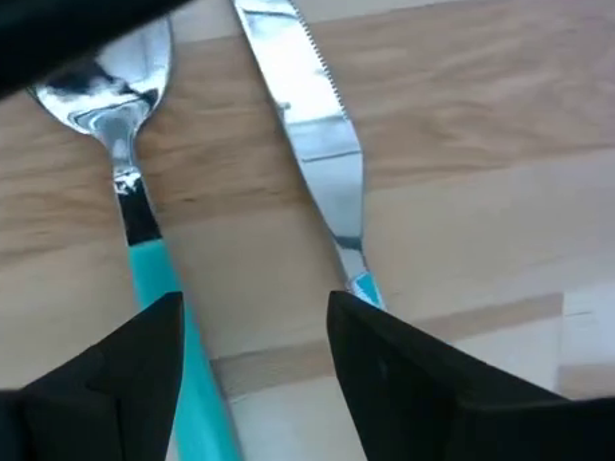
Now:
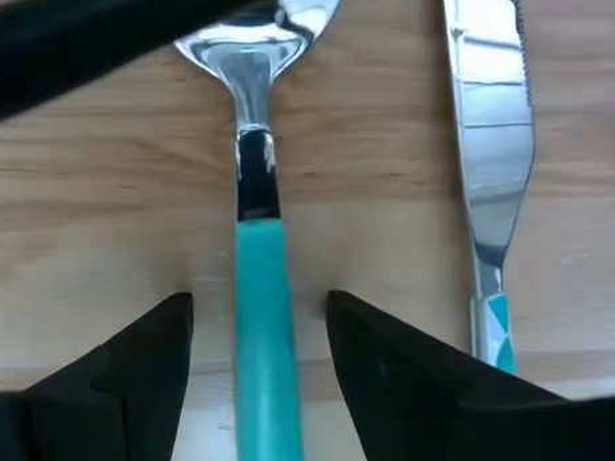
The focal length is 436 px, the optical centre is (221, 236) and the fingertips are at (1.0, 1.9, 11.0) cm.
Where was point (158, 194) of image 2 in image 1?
[67, 235]
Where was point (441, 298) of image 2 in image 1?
[319, 285]
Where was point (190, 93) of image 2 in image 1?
[77, 151]
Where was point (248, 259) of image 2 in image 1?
[141, 274]
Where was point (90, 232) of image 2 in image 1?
[18, 274]
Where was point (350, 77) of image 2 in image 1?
[201, 119]
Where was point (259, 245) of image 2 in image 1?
[148, 262]
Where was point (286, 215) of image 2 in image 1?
[168, 235]
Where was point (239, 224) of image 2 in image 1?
[130, 248]
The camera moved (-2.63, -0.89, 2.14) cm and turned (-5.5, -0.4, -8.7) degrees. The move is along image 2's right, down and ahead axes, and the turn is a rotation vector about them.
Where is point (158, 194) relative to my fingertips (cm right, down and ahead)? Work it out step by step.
Match in image 1: (67, 235)
Lens distortion: small
With the camera's turn undone = (67, 235) rotated by (5.5, 0.4, 8.7) degrees = (74, 170)
Parallax in x = 74 - 158 = -84 px
Pixels from centre = 74 - 221 = -147 px
Depth = (focal length * move right - pixels from centre * move ahead) / parallax = (436 * (-2.63) - (-147) * 2.14) / (-84) = (-1146.68 - (-314.58)) / (-84) = -832.1 / (-84) = 9.9 cm
Right of the camera = (x - centre x) * depth / focal length = (158 - 221) * 9.9 / 436 = -1.4 cm
Down from the camera = (y - centre y) * depth / focal length = (194 - 236) * 9.9 / 436 = -1.0 cm
Offset = (right, down, depth) - fingertips = (-1.4, -1.0, 9.9) - (1.0, 1.9, 11.0) = (-2.4, -2.9, -1.1) cm
Would closing now pinch that exact spot? no
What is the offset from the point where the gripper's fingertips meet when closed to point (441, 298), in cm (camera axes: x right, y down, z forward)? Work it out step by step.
Match in image 1: (319, 285)
Lens distortion: small
With the camera's turn undone = (319, 285) rotated by (5.5, 0.4, 8.7) degrees = (316, 258)
Parallax in x = 316 - 441 = -125 px
Pixels from centre = 316 - 221 = 95 px
Depth = (focal length * move right - pixels from centre * move ahead) / parallax = (436 * (-2.63) - 95 * 2.14) / (-125) = (-1146.68 - 203.3) / (-125) = -1349.98 / (-125) = 10.8 cm
Right of the camera = (x - centre x) * depth / focal length = (441 - 221) * 10.8 / 436 = 5.4 cm
Down from the camera = (y - centre y) * depth / focal length = (298 - 236) * 10.8 / 436 = 1.5 cm
Offset = (right, down, depth) - fingertips = (5.4, 1.5, 10.8) - (1.0, 1.9, 11.0) = (4.4, -0.4, -0.2) cm
Would closing now pinch that exact spot? maybe
